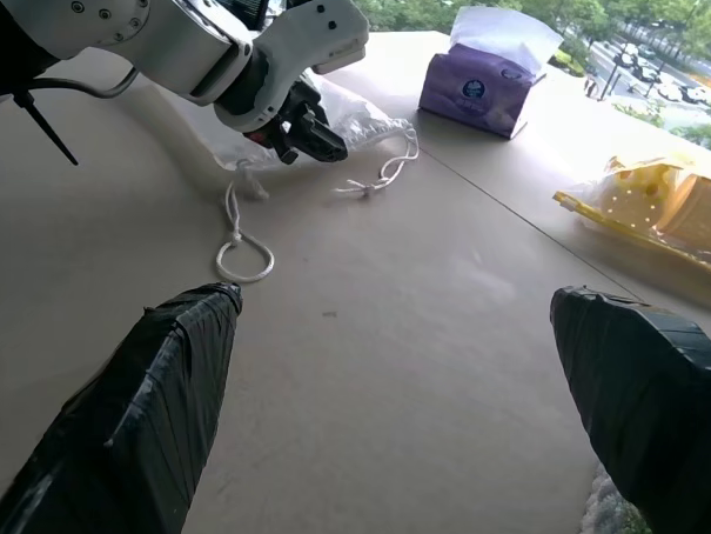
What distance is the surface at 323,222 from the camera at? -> ~35.0 cm
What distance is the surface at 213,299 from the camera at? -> ~9.0 cm
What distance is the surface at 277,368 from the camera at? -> ~24.2 cm
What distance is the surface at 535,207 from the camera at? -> ~41.5 cm
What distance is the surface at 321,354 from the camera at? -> ~25.4 cm
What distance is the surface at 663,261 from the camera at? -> ~37.6 cm
